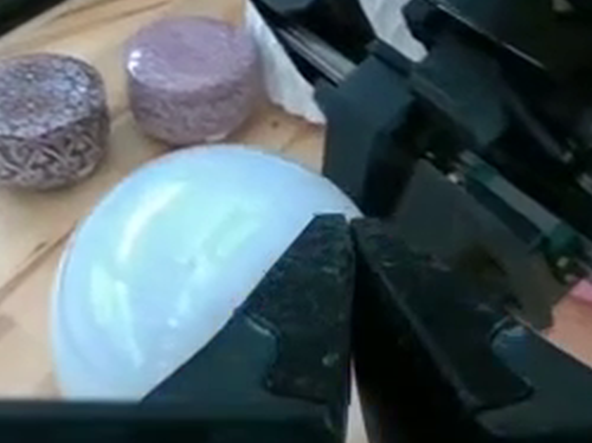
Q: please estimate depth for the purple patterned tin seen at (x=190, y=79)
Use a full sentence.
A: From the lens, the purple patterned tin seen at (x=190, y=79) is about 13.4 inches away.
